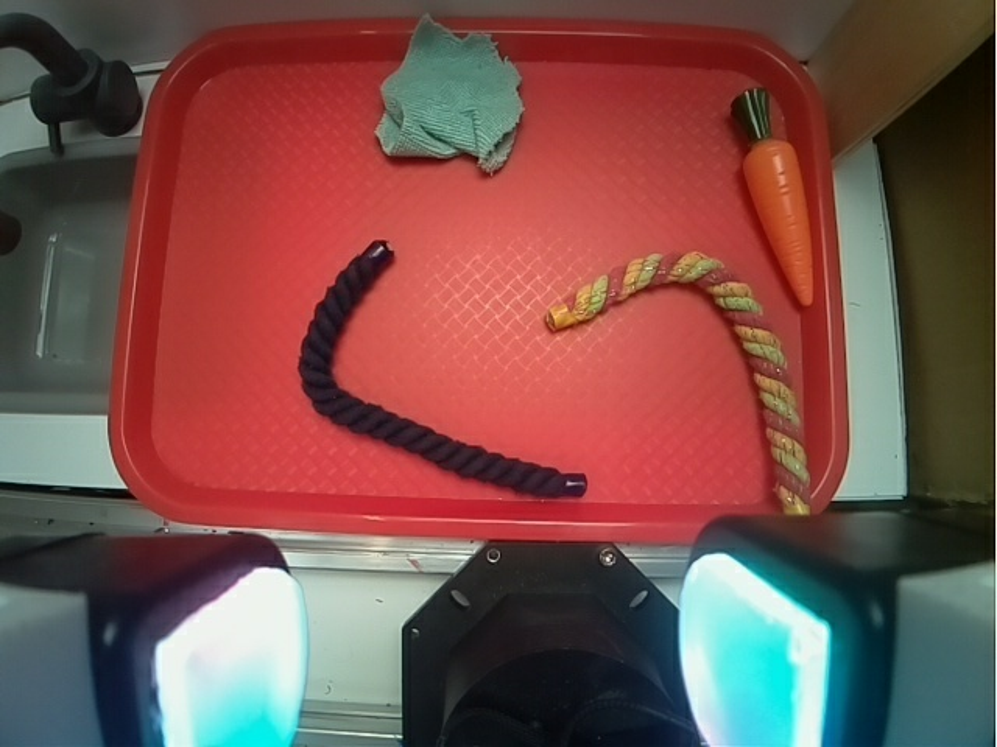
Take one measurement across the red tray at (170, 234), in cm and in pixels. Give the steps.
True size ≈ 41.4 cm
Edge pixels: (124, 274), (839, 285)
Apparent size = √((839 − 124)² + (285 − 274)²) = 715 px
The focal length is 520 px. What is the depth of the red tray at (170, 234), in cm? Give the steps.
Depth = focal length × true size ÷ apparent size = 520 × 41.4 ÷ 715 = 30.1 cm
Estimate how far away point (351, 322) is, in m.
0.301
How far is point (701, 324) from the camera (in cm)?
29.3
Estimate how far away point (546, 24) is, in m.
0.302
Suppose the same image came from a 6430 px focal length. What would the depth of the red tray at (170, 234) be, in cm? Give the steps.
Depth = focal length × true size ÷ apparent size = 6430 × 41.4 ÷ 715 = 372.3 cm
